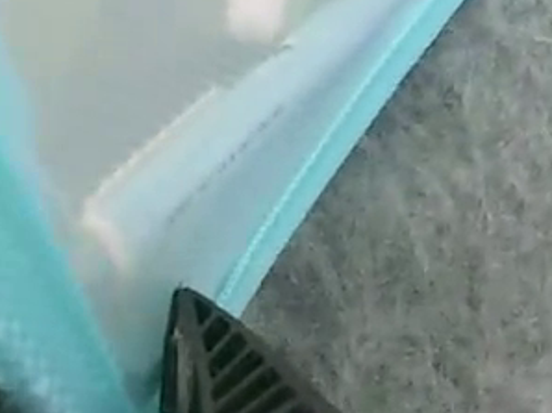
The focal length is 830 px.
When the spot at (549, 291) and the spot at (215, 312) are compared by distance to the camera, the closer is the spot at (215, 312).
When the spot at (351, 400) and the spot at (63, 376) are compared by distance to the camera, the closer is the spot at (63, 376).
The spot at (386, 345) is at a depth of 21cm.
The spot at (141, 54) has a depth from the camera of 19cm.
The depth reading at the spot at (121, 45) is 19cm.
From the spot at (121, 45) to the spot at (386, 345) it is 10cm.
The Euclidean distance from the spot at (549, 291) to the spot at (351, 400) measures 6cm.
